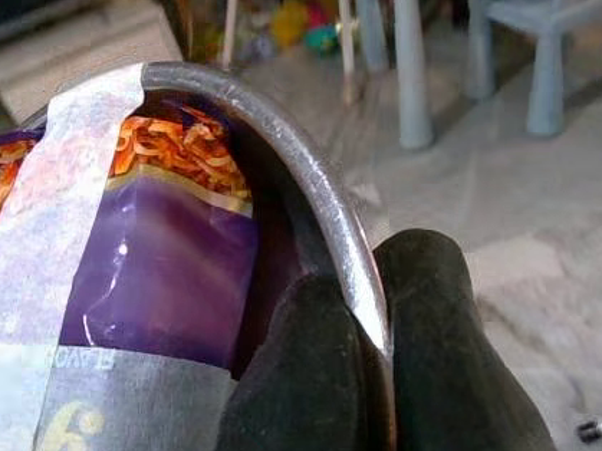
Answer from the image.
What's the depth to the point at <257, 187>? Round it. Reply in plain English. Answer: The range from the camera to the point at <257, 187> is 12 cm.
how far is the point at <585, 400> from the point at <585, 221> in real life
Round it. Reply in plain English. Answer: A straight line from the point at <585, 221> to the point at <585, 400> would be 38 cm long.
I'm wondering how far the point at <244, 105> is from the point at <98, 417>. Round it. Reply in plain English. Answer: The straight-line distance between the point at <98, 417> and the point at <244, 105> is 6 cm.
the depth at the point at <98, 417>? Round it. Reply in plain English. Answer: The point at <98, 417> is at a depth of 9 cm.
